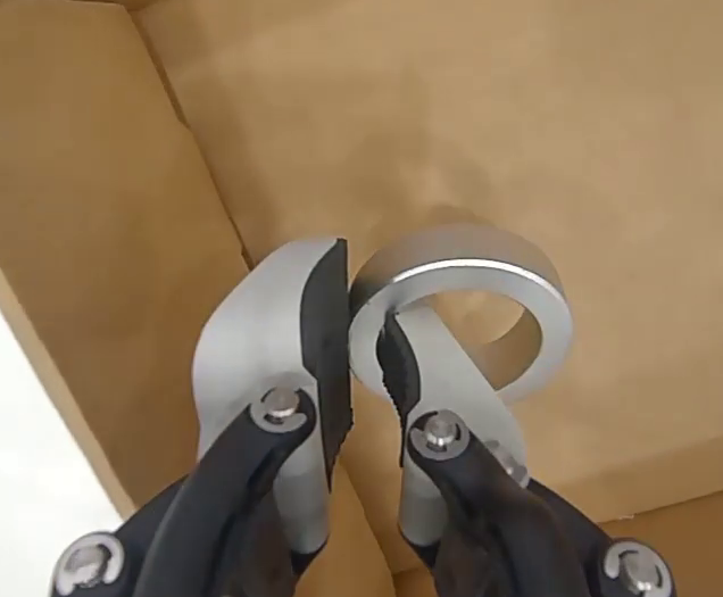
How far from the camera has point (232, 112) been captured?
15.5 centimetres

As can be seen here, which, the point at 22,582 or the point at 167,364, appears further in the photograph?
the point at 22,582

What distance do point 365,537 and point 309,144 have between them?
0.13 meters

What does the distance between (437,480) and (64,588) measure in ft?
0.17

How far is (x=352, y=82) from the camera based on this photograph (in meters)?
0.15

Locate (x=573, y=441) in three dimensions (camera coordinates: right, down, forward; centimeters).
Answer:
(6.8, 4.6, 17.4)

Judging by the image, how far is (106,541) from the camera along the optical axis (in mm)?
72

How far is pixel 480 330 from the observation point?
0.543ft

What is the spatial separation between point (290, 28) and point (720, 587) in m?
0.20

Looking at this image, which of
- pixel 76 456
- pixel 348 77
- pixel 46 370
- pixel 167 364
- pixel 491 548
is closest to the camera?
pixel 491 548

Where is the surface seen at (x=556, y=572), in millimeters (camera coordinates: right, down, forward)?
(24, 34, 67)

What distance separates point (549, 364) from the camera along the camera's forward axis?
0.12 meters

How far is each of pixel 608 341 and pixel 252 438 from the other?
0.406 feet

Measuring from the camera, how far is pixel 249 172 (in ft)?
0.52

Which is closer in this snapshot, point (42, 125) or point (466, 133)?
point (42, 125)

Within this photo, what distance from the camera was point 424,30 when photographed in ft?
0.47

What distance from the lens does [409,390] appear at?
0.10 meters
